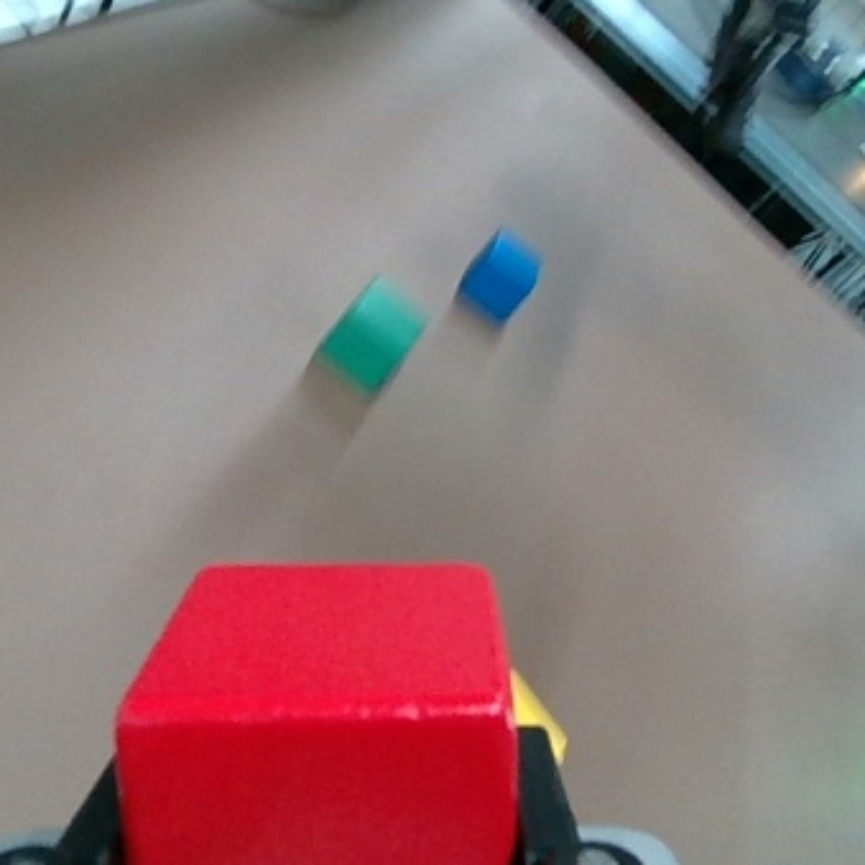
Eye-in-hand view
> From the camera's view, a person staring at the red block located at (317, 743) hears 'look at the blue block located at (503, 271)'. Which way do they turn, left or right?
right
> For the green cube located at (368, 343) and the red block located at (317, 743) to be equally far from the camera by moving only the red block located at (317, 743), should the red block located at (317, 743) go toward the camera or away from the camera?
away from the camera
> Sorting items by how far they are from the camera, farthest first, does the red block located at (317, 743) come after the blue block located at (503, 271)?
yes
> After applying np.flipud to the image, which would appear lower, the green cube located at (368, 343) or the red block located at (317, 743)?
the green cube
> In Hebrew reading order, which of the green cube located at (368, 343) or the blue block located at (503, 271) would be read first?
the blue block
